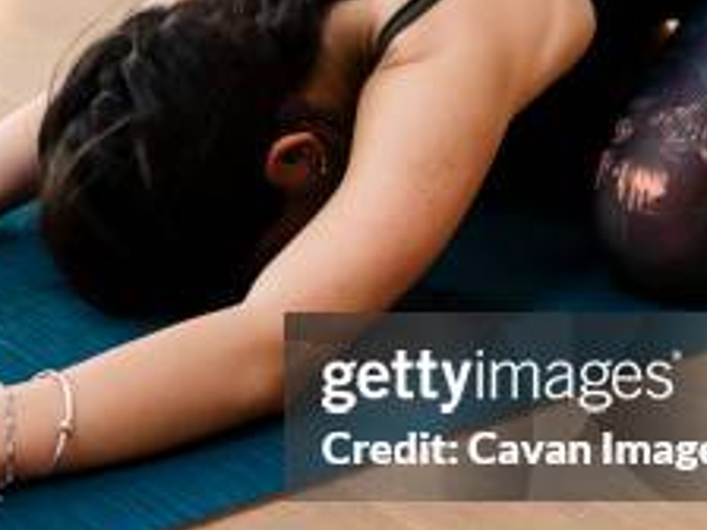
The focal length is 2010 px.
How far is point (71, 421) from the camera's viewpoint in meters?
1.36

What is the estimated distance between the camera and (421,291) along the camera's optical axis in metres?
1.74

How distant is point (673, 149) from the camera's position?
1765 mm

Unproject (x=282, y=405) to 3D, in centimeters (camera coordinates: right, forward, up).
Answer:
(-5, 146, -10)

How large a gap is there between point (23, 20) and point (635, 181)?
44.5 inches

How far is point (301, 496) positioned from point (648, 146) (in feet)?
1.78

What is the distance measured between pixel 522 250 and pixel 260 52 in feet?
1.66

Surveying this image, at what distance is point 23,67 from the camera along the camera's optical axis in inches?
94.9

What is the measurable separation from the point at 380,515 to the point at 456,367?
0.74 ft

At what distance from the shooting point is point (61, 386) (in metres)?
1.36

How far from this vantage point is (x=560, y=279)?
5.97ft

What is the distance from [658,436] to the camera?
156 centimetres

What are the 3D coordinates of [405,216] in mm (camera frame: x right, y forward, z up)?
(35, 1396, 34)

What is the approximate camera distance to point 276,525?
1369 millimetres

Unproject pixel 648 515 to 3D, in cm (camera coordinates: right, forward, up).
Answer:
(21, 146, -18)

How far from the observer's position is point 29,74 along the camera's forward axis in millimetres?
2388

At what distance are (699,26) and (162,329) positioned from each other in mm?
623

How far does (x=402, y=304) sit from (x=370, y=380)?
20cm
